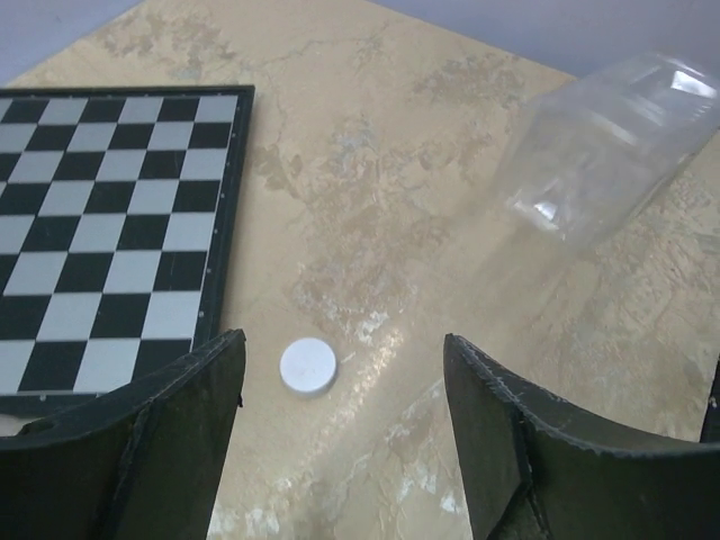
Input: How wide does the white cap at x=308, y=365 measure? A rough figure will do. Say it as you would aloud.
Output: four centimetres
Input: Which is further into the scene, the white cap at x=308, y=365 or the chessboard at x=120, y=179?
Output: the chessboard
